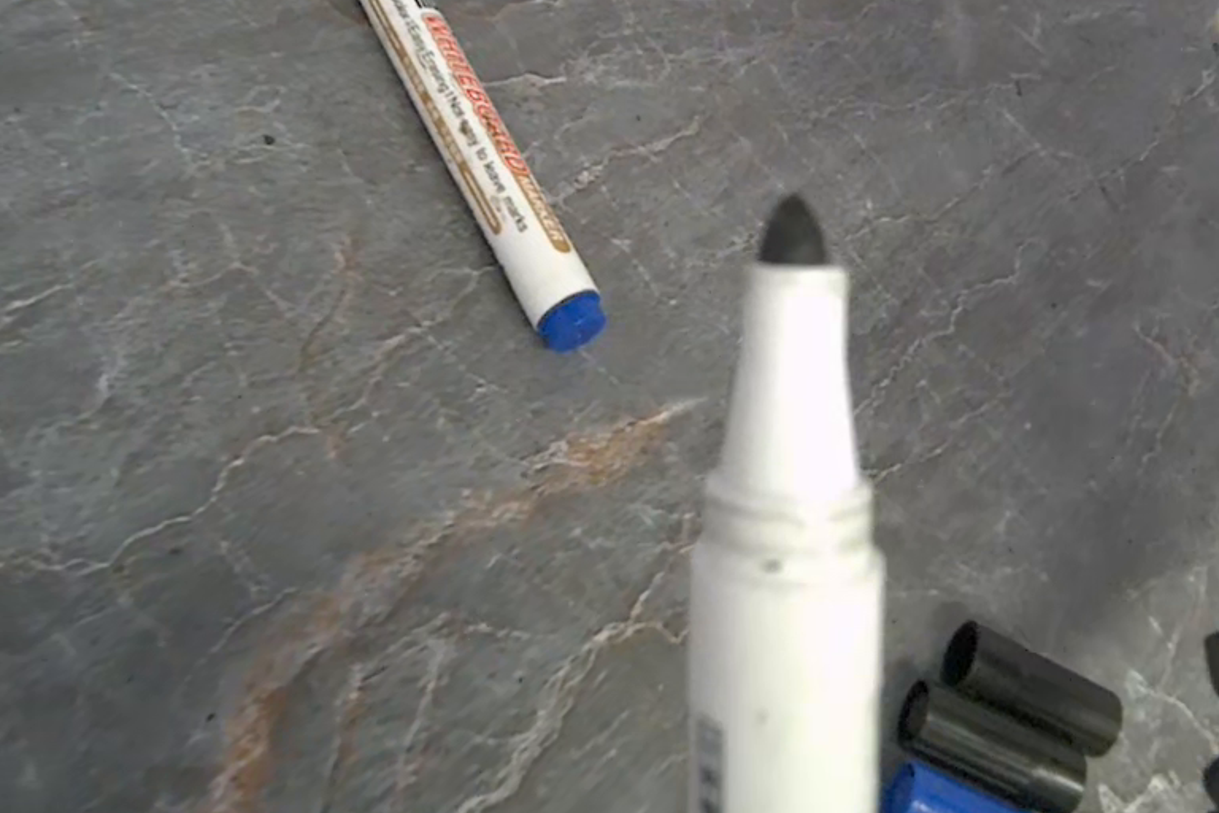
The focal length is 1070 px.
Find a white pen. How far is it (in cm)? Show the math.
Location: (780, 639)
Opposite edges: (689, 740), (881, 744)
Size in pixels = sqrt((881 - 689)^2 + (744 - 740)^2) = 192 px
Actual size ≈ 1.3 cm
Depth = focal length * actual size / size in pixels = 1070 * 1.3 / 192 = 7.2 cm
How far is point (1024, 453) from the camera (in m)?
0.25
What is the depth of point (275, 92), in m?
0.22
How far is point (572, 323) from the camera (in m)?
0.21
